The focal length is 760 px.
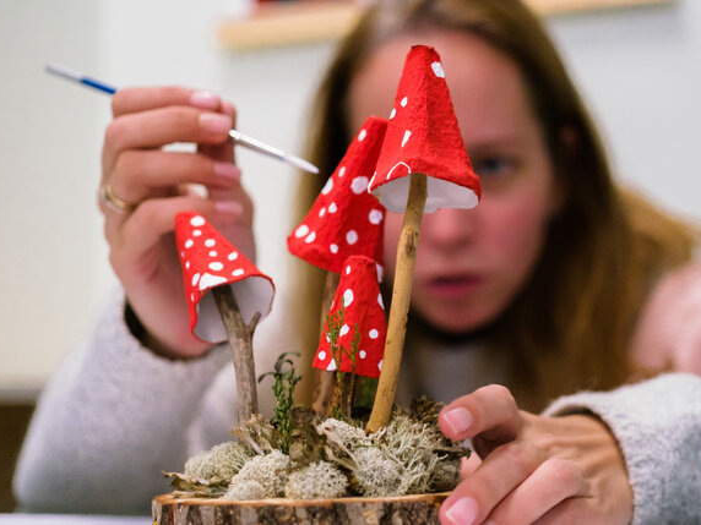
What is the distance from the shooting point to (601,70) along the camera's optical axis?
1.32 metres

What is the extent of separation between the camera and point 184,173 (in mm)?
554

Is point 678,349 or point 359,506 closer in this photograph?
point 359,506

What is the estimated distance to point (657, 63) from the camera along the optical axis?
1.28m

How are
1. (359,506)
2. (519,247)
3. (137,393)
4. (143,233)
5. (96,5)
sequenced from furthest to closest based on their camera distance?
1. (96,5)
2. (519,247)
3. (137,393)
4. (143,233)
5. (359,506)

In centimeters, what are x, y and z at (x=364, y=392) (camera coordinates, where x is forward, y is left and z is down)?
(39, -1, 7)

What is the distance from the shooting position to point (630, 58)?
130 cm

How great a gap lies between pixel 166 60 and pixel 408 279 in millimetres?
1338

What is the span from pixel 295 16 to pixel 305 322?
3.26 feet

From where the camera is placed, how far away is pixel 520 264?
86 centimetres

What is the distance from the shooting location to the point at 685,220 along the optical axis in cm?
118

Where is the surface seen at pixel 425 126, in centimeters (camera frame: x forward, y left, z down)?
(34, -3, -6)

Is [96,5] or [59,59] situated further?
[96,5]

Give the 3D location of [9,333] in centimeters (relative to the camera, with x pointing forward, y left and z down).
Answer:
(78, 33, 7)

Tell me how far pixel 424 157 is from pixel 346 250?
0.07 meters

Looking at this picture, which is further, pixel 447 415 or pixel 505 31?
pixel 505 31

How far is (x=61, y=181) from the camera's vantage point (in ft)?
2.90

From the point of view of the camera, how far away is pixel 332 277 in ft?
1.34

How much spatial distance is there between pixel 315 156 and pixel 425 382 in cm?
30

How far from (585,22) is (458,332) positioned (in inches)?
26.9

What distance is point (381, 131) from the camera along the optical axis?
1.32 ft

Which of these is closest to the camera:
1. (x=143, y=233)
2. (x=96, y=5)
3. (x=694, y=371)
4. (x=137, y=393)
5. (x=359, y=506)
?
(x=359, y=506)

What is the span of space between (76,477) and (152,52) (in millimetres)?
1019
